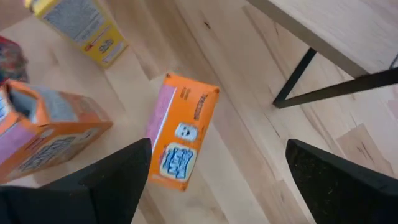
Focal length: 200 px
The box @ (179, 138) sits 0.045 m from the gripper's fingertips.
